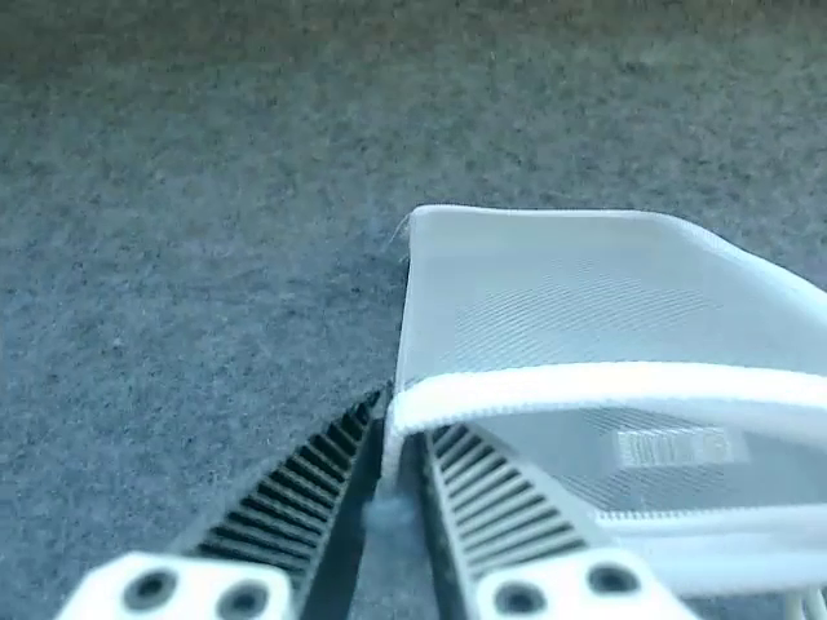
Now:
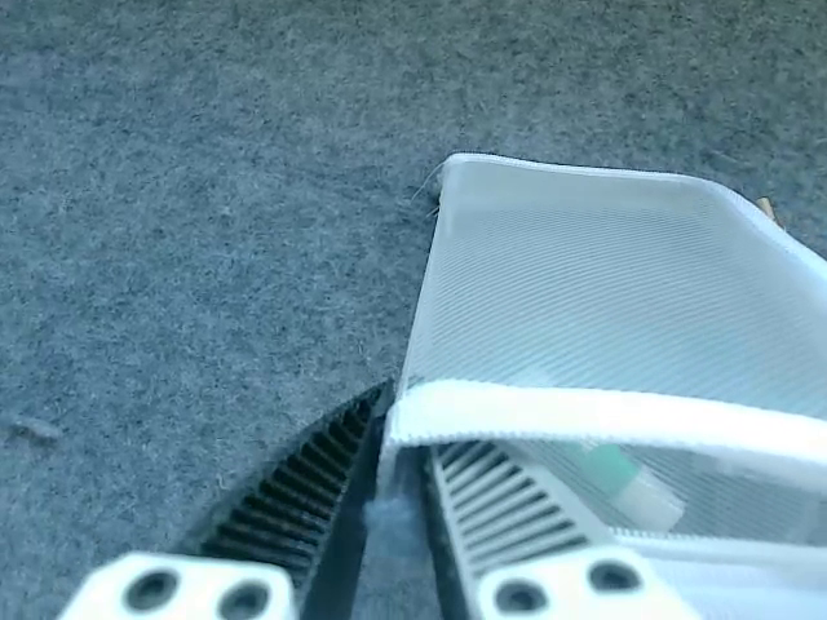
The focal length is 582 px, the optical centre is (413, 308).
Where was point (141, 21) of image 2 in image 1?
[15, 190]
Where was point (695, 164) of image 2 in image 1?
[537, 208]
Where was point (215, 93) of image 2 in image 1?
[94, 238]
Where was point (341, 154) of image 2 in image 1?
[222, 266]
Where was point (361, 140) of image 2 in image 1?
[238, 250]
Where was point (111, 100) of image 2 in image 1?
out of view
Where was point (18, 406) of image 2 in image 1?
out of view
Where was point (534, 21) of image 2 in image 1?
[374, 121]
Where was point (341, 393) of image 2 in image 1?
hidden
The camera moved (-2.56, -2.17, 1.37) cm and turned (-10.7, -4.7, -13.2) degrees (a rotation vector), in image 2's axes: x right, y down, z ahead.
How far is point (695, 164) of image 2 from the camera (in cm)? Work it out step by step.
Same point in image 1: (537, 208)
Lens distortion: small
Corrected for the turn = (537, 208) rotated by (10.7, 4.7, 13.2) degrees = (629, 128)
Parallax in x = 629 − 695 = -66 px
Pixels from centre = 629 − 413 = 216 px
Depth = (focal length × move right − pixels from centre × move ahead) ÷ parallax = (582 × (-2.56) − 216 × 1.37) ÷ (-66) = (-1489.92 − 295.92) ÷ (-66) = -1785.84 ÷ (-66) = 27.1 cm
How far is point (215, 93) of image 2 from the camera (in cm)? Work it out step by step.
Same point in image 1: (94, 238)
Lens distortion: small
Corrected for the turn = (94, 238) rotated by (10.7, 4.7, 13.2) degrees = (176, 62)
Parallax in x = 176 − 215 = -39 px
Pixels from centre = 176 − 413 = -237 px
Depth = (focal length × move right − pixels from centre × move ahead) ÷ parallax = (582 × (-2.56) − (-237) × 1.37) ÷ (-39) = (-1489.92 − (-324.69)) ÷ (-39) = -1165.23 ÷ (-39) = 29.9 cm
